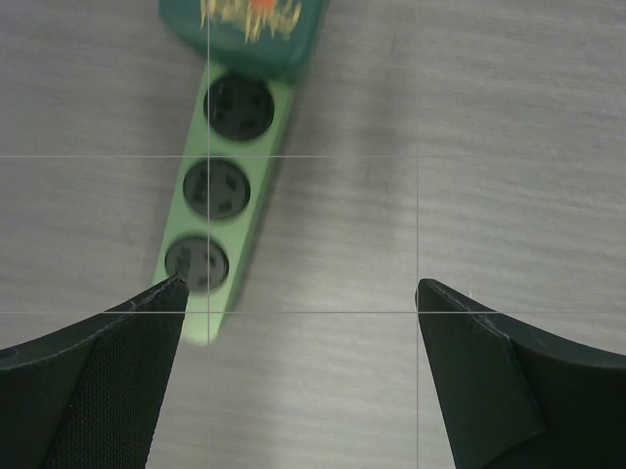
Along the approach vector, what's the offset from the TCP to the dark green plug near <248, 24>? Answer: ~6.8cm.
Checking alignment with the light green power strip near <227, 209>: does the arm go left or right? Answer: Left.
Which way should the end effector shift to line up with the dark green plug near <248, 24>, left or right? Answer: Left.
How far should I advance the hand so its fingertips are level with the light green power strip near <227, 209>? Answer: ~6.8cm.
